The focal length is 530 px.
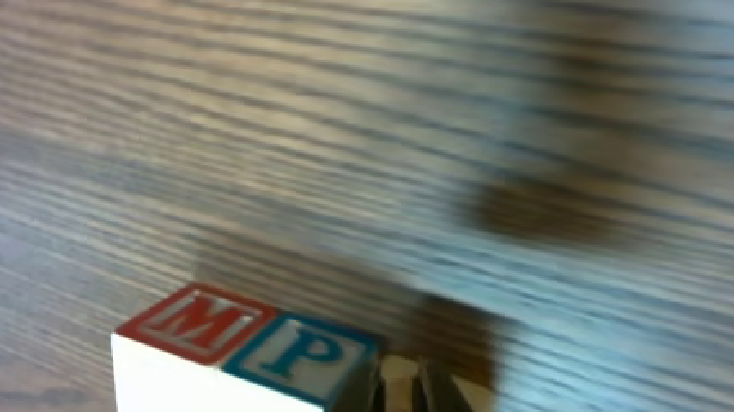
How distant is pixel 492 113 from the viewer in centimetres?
11.1

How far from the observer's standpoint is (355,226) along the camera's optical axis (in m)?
0.132

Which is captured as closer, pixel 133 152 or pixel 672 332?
pixel 672 332

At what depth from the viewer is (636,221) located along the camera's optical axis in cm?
10.6

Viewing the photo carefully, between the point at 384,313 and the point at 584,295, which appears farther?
the point at 384,313

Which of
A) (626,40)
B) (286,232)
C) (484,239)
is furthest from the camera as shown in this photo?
(286,232)

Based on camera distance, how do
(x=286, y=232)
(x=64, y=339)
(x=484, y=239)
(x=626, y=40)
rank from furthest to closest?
(x=64, y=339) > (x=286, y=232) > (x=484, y=239) > (x=626, y=40)

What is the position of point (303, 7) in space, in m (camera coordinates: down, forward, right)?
(-0.045, 0.121, -0.014)

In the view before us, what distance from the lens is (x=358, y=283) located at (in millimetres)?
137

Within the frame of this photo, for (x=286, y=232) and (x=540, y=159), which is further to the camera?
(x=286, y=232)

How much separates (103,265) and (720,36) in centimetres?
17.5

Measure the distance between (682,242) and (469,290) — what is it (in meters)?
0.046

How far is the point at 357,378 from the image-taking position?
0.084 metres

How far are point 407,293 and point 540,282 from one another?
1.27 inches

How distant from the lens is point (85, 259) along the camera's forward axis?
17.4 cm

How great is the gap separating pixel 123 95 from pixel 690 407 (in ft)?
0.528

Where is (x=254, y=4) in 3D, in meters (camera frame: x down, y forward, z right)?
(-0.048, 0.125, -0.026)

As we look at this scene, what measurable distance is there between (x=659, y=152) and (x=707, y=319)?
37 mm

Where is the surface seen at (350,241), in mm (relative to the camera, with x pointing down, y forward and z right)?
(9, 134, -4)

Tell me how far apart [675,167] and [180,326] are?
0.397 feet

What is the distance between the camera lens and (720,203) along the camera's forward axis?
3.89 inches

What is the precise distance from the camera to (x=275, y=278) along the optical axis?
0.147 m

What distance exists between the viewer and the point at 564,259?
0.374 ft
